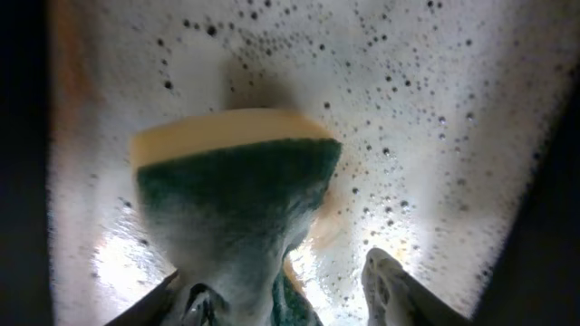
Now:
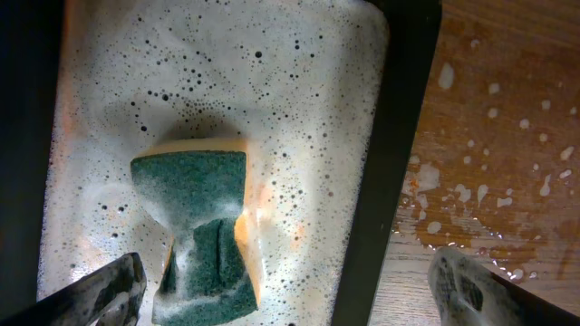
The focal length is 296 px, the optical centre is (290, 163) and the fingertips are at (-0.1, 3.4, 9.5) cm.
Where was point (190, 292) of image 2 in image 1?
out of view
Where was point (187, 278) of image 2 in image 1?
out of view
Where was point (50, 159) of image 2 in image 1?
[49, 135]
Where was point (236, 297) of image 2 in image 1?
out of view
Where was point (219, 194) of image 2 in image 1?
[289, 214]
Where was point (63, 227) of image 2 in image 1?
[77, 227]
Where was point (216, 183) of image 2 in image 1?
[285, 198]
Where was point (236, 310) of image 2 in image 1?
out of view
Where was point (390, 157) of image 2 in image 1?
out of view
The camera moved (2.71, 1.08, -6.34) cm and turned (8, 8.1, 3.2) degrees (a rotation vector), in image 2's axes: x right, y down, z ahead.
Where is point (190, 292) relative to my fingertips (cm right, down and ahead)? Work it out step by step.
Same point in image 1: out of view, so can't triangulate
Depth by eye ~ 14.7 cm
Right of the camera = (x - centre x) * depth / focal length = (190 - 290) * 14.7 / 296 = -5.0 cm
Down from the camera = (y - centre y) * depth / focal length = (292 - 163) * 14.7 / 296 = 6.4 cm
Offset = (right, down, depth) - fingertips = (-5.0, 6.4, 14.7) - (-0.1, 3.4, 9.5) = (-4.9, 3.0, 5.2) cm
Between the fingers? no
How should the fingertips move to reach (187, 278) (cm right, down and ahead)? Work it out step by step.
Same point in image 1: out of view, so can't triangulate
Depth by eye ~ 14.6 cm
Right of the camera = (x - centre x) * depth / focal length = (187 - 290) * 14.6 / 296 = -5.1 cm
Down from the camera = (y - centre y) * depth / focal length = (278 - 163) * 14.6 / 296 = 5.7 cm
Offset = (right, down, depth) - fingertips = (-5.1, 5.7, 14.6) - (-0.1, 3.4, 9.5) = (-5.0, 2.3, 5.1) cm
Between the fingers? no
